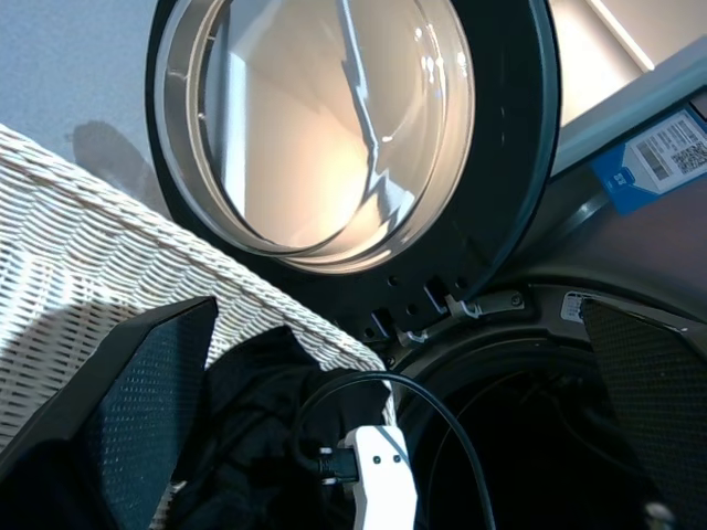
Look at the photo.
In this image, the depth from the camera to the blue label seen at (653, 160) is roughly 32 cm.
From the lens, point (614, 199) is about 33 cm away.
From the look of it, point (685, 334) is 8 cm from the camera.
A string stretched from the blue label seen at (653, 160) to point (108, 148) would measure 76 cm.
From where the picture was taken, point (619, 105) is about 33 cm away.
